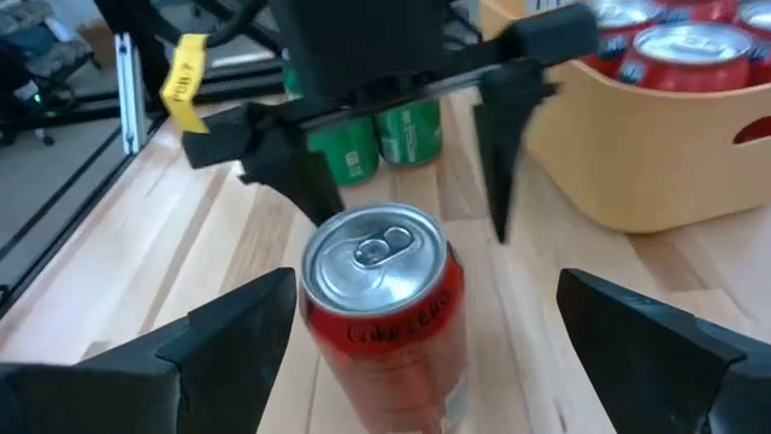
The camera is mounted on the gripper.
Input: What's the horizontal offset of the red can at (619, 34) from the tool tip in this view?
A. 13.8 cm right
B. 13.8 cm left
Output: A
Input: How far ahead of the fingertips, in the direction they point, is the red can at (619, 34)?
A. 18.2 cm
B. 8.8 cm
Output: A
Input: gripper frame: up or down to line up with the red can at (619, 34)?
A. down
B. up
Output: B
